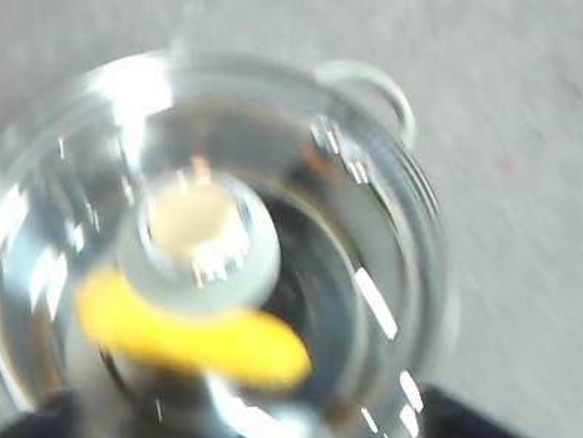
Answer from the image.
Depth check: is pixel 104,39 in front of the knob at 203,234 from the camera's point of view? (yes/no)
No.
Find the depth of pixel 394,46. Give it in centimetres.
55.5 cm.
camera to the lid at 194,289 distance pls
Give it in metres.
0.280 m.
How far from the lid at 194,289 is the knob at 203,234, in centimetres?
2.4 cm.
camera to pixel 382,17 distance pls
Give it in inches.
22.2 in.
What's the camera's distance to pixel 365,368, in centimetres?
36.3 cm.
